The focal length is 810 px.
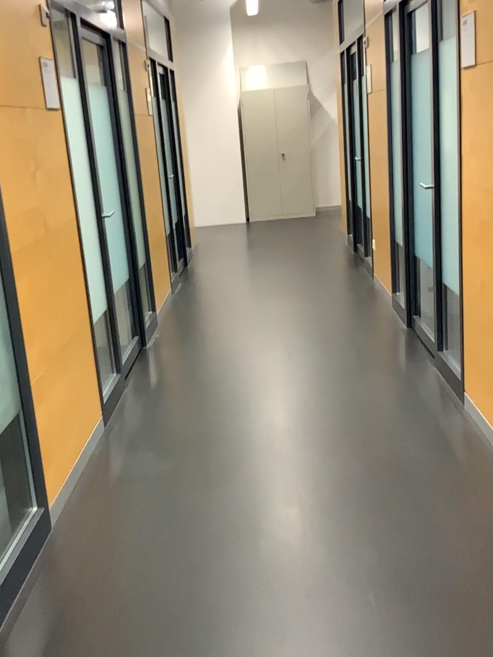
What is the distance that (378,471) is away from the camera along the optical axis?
3.34 m

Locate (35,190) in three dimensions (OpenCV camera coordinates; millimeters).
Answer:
(-851, -557, 3215)

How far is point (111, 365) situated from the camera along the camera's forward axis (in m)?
4.57

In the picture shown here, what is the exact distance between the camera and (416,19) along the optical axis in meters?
4.73

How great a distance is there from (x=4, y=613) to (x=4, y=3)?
213 cm

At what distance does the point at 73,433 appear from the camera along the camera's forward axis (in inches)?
133

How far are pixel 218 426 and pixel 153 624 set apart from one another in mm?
1619

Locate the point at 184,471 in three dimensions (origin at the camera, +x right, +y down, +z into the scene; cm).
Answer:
(-27, 62, 347)

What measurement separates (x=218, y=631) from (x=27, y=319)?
1.37 metres

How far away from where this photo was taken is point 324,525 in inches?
115

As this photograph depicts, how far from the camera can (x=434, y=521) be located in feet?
9.52

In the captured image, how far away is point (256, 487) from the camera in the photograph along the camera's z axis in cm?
327

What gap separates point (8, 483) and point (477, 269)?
1.97 m

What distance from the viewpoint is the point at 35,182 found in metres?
3.22

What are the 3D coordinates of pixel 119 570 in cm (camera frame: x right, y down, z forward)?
(-43, 82, 271)

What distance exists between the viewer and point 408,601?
2438 millimetres
